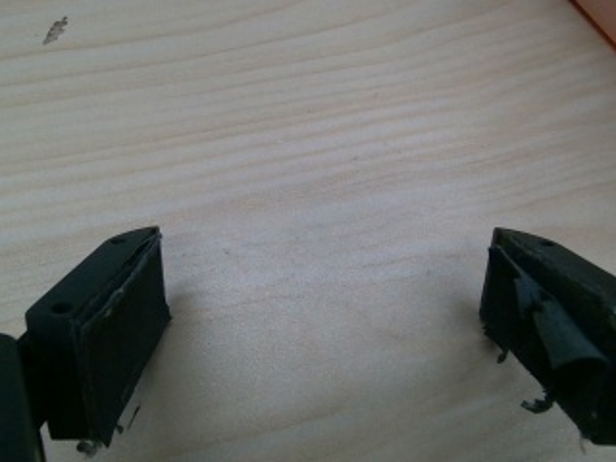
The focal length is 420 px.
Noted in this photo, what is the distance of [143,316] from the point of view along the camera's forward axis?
0.286 ft

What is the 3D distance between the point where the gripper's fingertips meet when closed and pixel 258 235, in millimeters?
41

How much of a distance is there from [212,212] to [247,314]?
1.57 inches

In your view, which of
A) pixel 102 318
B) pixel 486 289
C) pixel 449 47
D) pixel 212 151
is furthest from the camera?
pixel 449 47

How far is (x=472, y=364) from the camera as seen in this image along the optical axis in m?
0.134

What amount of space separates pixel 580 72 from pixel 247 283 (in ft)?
0.563

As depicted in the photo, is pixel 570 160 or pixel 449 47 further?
pixel 449 47

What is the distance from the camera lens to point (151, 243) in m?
0.092

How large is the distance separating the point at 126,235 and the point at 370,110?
11.6cm

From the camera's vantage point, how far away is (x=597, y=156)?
0.169 m

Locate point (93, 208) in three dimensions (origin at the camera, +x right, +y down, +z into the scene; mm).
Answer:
(-79, -8, 149)

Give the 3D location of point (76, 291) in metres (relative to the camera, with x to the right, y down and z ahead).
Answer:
(-0.040, 0.010, 0.070)

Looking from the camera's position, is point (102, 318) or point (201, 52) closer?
point (102, 318)

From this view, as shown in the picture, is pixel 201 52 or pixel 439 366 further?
pixel 201 52

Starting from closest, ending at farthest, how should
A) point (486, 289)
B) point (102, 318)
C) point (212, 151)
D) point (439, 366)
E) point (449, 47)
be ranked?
1. point (102, 318)
2. point (486, 289)
3. point (439, 366)
4. point (212, 151)
5. point (449, 47)

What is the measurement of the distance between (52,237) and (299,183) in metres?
0.090

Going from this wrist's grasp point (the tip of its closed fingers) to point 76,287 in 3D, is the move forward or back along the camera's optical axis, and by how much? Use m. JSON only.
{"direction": "back", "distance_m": 0.043}

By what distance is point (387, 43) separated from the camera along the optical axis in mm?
191

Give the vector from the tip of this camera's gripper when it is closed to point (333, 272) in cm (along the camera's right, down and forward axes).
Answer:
(0.5, 0.7, 3.0)

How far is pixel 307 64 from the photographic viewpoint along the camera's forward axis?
7.20 inches

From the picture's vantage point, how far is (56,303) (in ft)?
0.215

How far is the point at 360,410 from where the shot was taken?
0.126 meters

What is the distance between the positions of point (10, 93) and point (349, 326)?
168 mm

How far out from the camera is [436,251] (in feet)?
0.489

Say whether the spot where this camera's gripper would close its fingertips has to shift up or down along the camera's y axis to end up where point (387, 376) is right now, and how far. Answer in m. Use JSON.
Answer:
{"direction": "down", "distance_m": 0.038}

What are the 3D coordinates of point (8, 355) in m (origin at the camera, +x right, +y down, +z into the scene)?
(-0.045, 0.019, 0.061)

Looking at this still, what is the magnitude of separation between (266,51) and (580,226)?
144 millimetres
